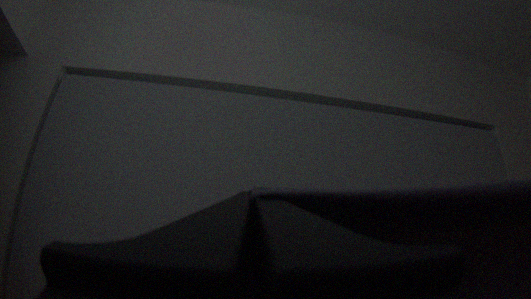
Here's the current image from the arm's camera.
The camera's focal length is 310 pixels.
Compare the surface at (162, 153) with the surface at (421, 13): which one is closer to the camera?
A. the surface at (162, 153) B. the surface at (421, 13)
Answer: A.
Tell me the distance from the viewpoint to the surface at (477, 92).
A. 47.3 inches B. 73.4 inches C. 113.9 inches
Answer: A.
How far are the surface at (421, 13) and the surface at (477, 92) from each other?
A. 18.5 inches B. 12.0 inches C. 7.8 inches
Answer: A.
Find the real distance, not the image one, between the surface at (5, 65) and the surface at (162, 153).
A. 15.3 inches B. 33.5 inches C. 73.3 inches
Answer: B.
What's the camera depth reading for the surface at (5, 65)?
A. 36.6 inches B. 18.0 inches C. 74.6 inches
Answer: A.
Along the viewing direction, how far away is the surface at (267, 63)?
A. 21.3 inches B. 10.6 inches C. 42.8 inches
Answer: C.
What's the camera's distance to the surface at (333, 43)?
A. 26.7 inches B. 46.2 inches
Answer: B.
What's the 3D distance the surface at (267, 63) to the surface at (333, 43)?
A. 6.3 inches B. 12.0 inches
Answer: B.
